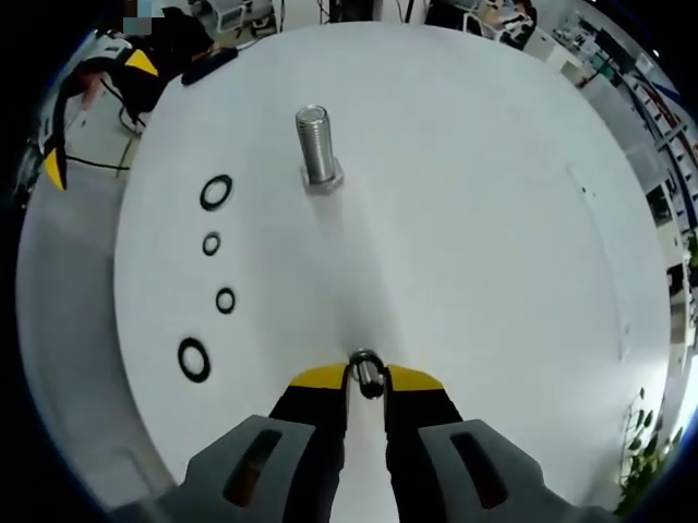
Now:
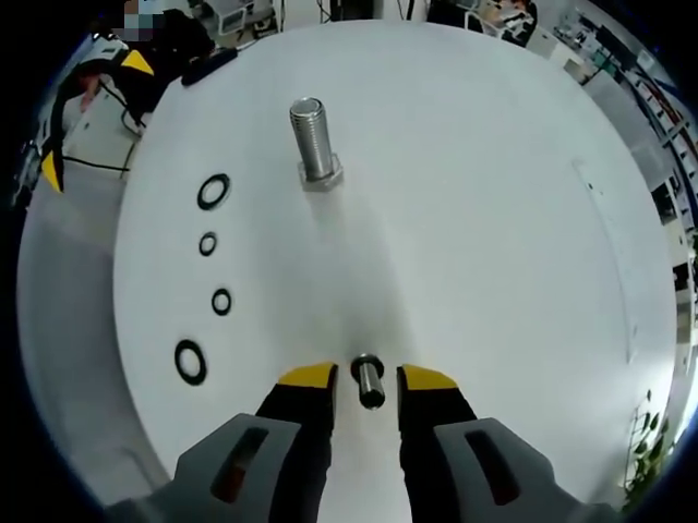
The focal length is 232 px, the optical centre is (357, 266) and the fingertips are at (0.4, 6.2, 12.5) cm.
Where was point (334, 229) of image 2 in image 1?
[334, 231]
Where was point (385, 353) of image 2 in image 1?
[382, 352]
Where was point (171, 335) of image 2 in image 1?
[174, 333]
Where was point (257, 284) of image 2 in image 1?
[261, 285]
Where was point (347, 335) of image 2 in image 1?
[344, 334]
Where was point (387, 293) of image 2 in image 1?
[382, 294]
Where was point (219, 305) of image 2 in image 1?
[223, 303]
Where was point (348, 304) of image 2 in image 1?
[345, 305]
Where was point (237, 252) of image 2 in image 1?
[240, 252]
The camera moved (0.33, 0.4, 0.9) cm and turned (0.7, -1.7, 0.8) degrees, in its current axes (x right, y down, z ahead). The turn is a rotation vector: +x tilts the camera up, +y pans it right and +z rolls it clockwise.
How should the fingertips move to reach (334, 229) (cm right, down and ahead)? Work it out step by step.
Match in image 1: (334, 231)
Lens distortion: small
With the camera's turn undone = (334, 231) rotated by (-0.7, 1.7, -0.8) degrees = (341, 234)
Disparity in x = 341 - 334 = 7 px, too small to triangulate
Depth ≈ 15.1 cm
Right of the camera = (x - centre x) × depth / focal length = (334 - 357) × 15.1 / 232 = -1.5 cm
Down from the camera = (y - centre y) × depth / focal length = (229 - 266) × 15.1 / 232 = -2.4 cm
From the fingertips = (right, down, depth) - fingertips = (-1.5, -2.4, 15.1) - (0.4, 6.2, 12.5) = (-1.9, -8.6, 2.6) cm
Between the fingers? no
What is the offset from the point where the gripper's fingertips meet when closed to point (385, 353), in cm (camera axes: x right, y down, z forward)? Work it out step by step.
Match in image 1: (382, 352)
Lens distortion: small
With the camera's turn undone = (382, 352) rotated by (-0.7, 1.7, -0.8) degrees = (390, 355)
Disparity in x = 390 - 385 = 5 px, too small to triangulate
Depth ≈ 13.3 cm
Right of the camera ≈ 1.7 cm
Down from the camera ≈ 5.3 cm
From the fingertips = (right, down, depth) - fingertips = (1.7, 5.3, 13.3) - (0.4, 6.2, 12.5) = (1.3, -0.9, 0.8) cm
Between the fingers? maybe
